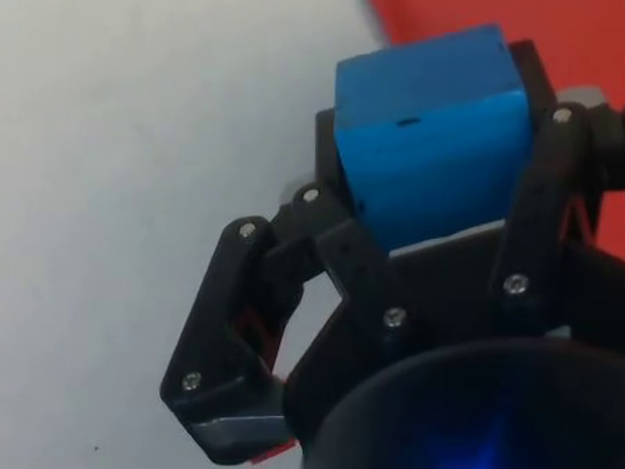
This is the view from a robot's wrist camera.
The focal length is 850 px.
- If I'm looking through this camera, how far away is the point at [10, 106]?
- Along the camera's viewing axis, the point at [10, 106] is 38.7 cm out.
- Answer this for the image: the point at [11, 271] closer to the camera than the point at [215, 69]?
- no
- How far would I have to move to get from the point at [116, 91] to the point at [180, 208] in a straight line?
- From the point at [116, 91] to the point at [180, 208] it is 6.4 cm.
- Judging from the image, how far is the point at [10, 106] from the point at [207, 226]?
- The vector from the point at [10, 106] to the point at [207, 226] has a length of 10.5 cm.
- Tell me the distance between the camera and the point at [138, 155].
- From the viewpoint of this photo, the point at [138, 155] is 39.7 cm away.
